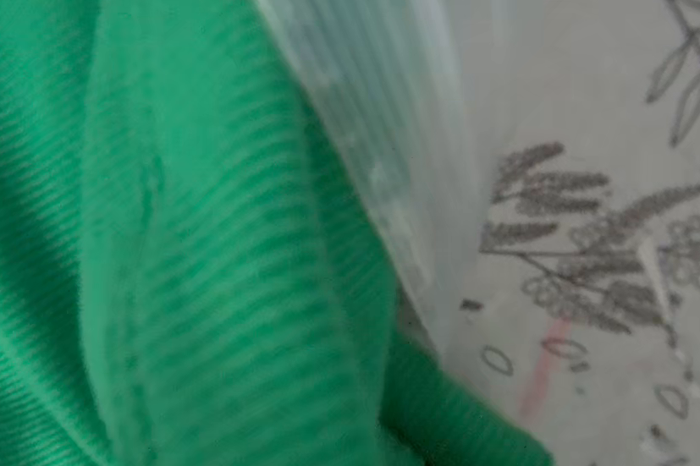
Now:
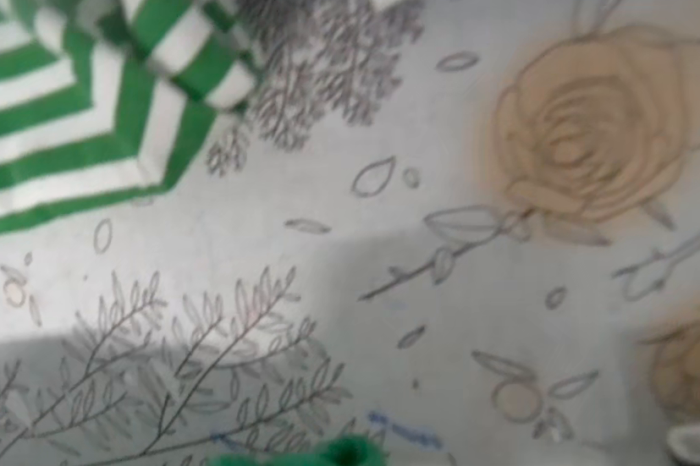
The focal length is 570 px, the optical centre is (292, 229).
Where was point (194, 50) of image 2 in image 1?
moved
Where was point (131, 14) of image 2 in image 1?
moved
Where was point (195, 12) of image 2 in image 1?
moved
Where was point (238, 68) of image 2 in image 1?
moved
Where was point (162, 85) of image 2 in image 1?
moved
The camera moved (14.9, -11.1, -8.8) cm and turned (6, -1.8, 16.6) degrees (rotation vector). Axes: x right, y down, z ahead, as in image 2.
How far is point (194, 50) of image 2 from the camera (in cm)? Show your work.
In image 1: it moved, so can't triangulate
Depth by eye ≈ 8.2 cm
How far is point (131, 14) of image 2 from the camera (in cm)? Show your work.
In image 1: it moved, so can't triangulate
Depth by eye ≈ 8.2 cm
